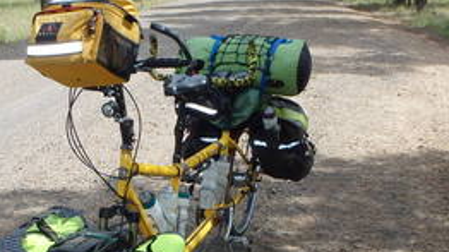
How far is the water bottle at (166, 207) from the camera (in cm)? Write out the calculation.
Edges: (167, 187), (166, 232)
Physical size ≈ 24.6 cm
Size in the image = sqrt((167 - 166)^2 + (232 - 187)^2) = 45 px
Focal length ≈ 570 px
Distance from the camera = focal length * physical size / size in the image = 570 * 24.6 / 45 = 311.6 cm
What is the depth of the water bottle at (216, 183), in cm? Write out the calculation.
Edges: (219, 158), (212, 209)
Physical size ≈ 34.1 cm
Size in the image = sqrt((219 - 212)^2 + (209 - 158)^2) = 51 px
Distance from the camera = focal length * physical size / size in the image = 570 * 34.1 / 51 = 381.1 cm
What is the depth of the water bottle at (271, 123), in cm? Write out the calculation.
Edges: (268, 105), (272, 141)
Physical size ≈ 23.7 cm
Size in the image = sqrt((272 - 268)^2 + (141 - 105)^2) = 36 px
Distance from the camera = focal length * physical size / size in the image = 570 * 23.7 / 36 = 375.2 cm
